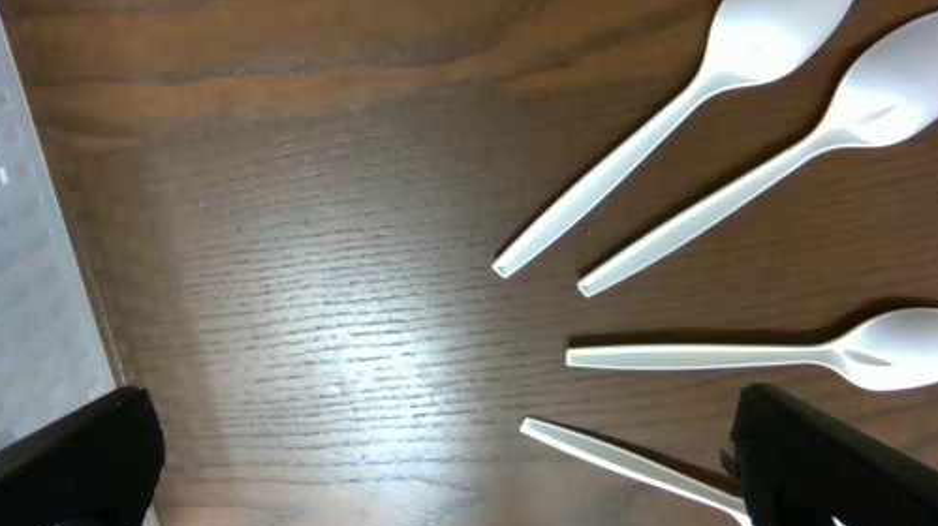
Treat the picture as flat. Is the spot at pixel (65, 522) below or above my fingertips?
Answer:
Below.
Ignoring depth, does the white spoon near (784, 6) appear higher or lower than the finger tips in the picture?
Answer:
Higher.
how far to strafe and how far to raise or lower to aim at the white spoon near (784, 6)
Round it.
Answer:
5 in right, 2 in up.
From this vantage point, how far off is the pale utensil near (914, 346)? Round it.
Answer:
9 in.
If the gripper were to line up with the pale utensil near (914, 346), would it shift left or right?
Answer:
Right.
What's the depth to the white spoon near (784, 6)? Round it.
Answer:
8 in.
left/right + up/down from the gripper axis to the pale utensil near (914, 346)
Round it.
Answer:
7 in right, 3 in down.
